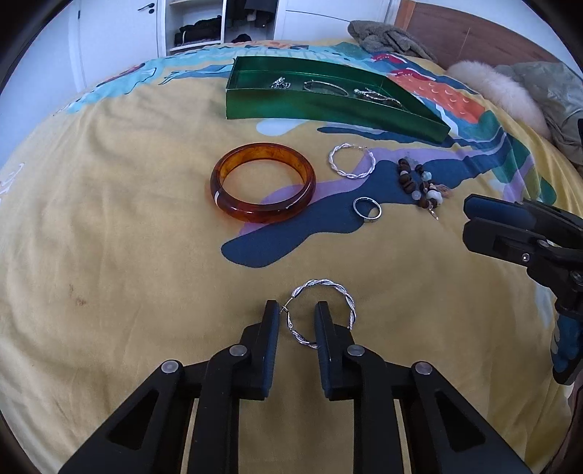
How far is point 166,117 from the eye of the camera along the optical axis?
0.193 m

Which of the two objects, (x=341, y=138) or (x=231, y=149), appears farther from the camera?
(x=341, y=138)

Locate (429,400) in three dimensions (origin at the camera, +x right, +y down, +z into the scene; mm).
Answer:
(41, 47, 49)

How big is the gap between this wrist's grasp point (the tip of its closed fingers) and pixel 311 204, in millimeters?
68

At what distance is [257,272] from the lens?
121 mm

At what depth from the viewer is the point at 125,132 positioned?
174 mm

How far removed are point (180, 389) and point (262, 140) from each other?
0.187 meters

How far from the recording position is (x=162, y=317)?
0.321 feet

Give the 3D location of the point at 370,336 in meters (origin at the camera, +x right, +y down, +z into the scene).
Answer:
(0.039, 0.047, 0.108)

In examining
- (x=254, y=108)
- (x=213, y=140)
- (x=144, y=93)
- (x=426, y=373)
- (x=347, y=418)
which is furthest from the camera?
(x=144, y=93)

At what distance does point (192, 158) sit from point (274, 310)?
139 millimetres

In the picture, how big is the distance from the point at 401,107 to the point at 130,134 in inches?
14.84

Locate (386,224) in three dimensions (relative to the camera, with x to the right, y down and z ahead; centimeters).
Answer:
(6.3, -1.7, 14.8)

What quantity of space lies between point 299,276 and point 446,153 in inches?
10.74

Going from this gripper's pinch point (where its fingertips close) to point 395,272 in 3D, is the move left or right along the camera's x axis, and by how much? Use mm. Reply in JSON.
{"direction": "right", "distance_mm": 62}

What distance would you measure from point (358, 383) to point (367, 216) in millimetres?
111

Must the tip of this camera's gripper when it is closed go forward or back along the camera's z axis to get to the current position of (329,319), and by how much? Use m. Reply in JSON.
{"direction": "back", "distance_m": 0.031}

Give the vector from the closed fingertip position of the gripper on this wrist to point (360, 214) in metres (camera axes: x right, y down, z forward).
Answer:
(0.044, -0.058, 0.018)

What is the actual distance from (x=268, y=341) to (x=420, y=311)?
0.093 meters

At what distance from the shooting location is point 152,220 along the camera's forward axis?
126mm

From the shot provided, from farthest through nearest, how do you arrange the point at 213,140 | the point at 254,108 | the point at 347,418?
1. the point at 254,108
2. the point at 213,140
3. the point at 347,418

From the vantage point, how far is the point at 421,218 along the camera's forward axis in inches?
6.18

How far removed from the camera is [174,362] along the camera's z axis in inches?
2.62

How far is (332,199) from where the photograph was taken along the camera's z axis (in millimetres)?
153

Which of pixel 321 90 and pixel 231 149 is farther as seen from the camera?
pixel 321 90

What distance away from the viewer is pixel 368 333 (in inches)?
4.31
